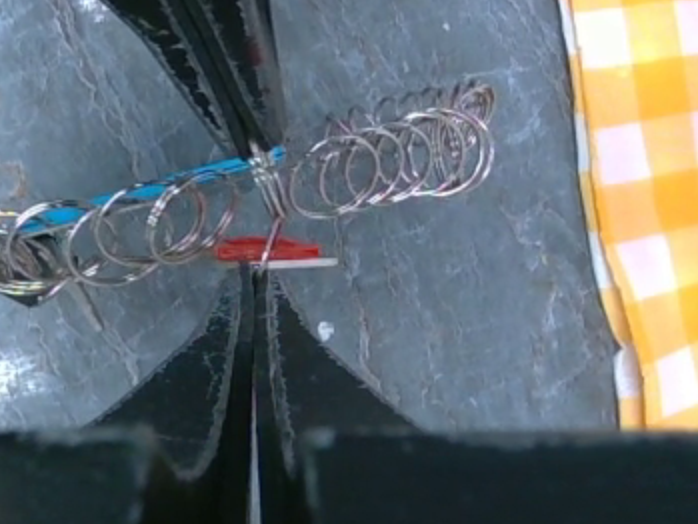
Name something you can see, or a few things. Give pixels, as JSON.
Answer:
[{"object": "chain", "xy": [391, 161]}, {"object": "small red-headed key", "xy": [271, 249]}]

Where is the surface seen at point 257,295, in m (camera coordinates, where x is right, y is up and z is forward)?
(-0.016, -0.005, 0.134)

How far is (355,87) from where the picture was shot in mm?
313

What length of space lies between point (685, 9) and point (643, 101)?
4.9 centimetres

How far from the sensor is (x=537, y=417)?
1.139ft

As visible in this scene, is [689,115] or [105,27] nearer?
[105,27]

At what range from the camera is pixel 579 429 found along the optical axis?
1.161 feet

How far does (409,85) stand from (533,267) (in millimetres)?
94

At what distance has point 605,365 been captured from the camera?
14.05 inches

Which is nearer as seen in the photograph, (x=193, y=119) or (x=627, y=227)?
(x=193, y=119)

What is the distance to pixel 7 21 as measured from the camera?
0.268 meters

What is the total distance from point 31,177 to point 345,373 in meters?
0.214

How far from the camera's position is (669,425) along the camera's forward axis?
0.351m

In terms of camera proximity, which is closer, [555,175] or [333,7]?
[333,7]

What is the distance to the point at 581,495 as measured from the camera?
3.5 cm

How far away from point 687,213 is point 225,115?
28.0 cm

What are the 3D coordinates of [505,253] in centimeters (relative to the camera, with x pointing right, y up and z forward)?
(6.5, 0.5, 33.8)

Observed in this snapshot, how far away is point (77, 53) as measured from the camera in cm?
27.7
